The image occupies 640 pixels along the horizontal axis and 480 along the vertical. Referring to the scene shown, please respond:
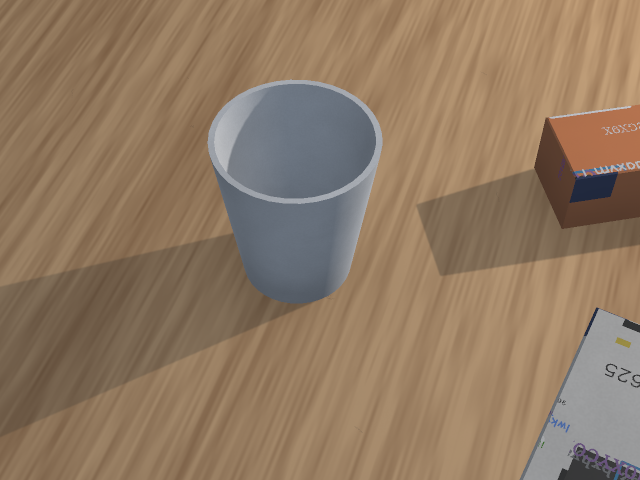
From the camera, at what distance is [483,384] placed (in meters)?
0.506

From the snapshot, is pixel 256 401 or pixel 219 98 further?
pixel 219 98

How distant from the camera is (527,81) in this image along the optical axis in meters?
0.644

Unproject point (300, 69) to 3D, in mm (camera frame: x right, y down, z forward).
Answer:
(-12, -106, 650)

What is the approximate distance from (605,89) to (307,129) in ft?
0.710

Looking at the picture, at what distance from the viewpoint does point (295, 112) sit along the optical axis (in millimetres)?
519

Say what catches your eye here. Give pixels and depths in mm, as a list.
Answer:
- cup (295, 162): 540 mm

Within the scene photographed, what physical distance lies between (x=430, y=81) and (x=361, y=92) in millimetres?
44

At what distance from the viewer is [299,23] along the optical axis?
678mm

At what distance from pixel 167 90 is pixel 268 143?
135 mm

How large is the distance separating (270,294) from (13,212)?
0.154 meters

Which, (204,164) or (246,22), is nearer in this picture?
(204,164)

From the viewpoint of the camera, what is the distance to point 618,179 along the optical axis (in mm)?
544

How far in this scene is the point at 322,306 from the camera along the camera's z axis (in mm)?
535

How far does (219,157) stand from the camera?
1.613 ft

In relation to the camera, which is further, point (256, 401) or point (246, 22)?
point (246, 22)

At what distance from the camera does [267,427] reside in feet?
1.608

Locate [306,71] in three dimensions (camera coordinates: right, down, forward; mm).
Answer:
(-8, -104, 649)
